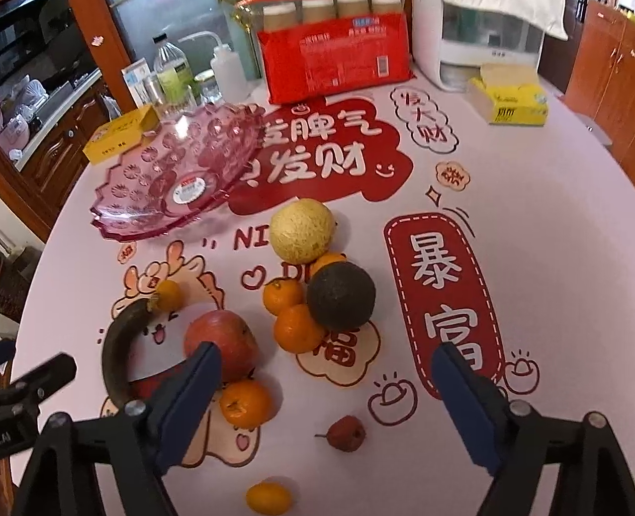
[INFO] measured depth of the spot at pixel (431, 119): 44.5 centimeters
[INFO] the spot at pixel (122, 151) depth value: 54.4 centimeters
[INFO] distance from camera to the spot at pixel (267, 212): 37.5 centimeters
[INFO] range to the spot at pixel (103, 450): 5.6 centimeters
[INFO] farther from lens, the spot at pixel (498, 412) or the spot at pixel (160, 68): The spot at pixel (160, 68)
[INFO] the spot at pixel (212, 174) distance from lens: 43.1 centimeters
